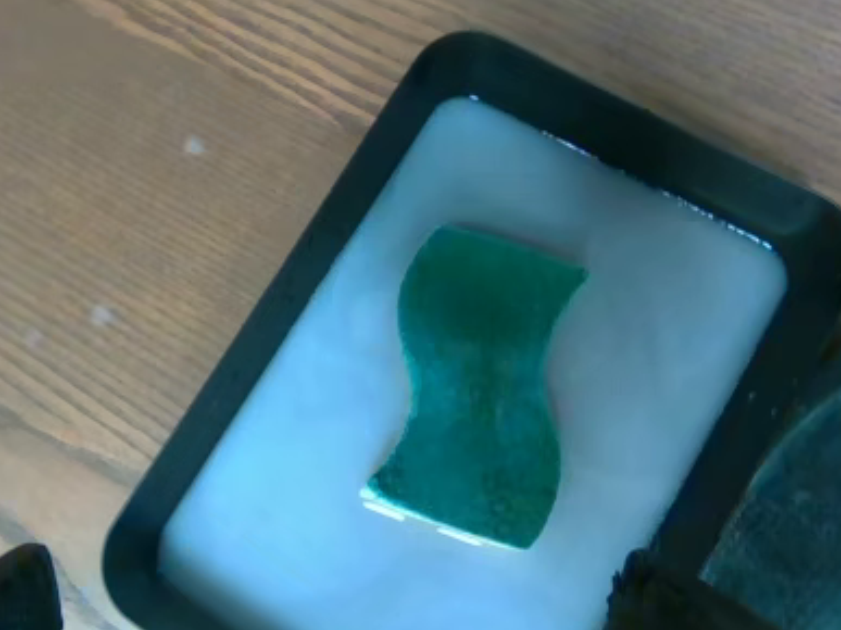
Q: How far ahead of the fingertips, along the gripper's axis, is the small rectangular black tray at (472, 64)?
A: 24.7 centimeters.
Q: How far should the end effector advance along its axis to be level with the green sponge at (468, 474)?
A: 14.2 centimeters.
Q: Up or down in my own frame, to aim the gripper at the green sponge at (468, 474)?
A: Down.
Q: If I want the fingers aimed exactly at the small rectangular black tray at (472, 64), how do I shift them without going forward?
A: 5.7 centimeters to the right; 4.4 centimeters up.
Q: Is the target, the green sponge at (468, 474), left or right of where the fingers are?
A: Right.
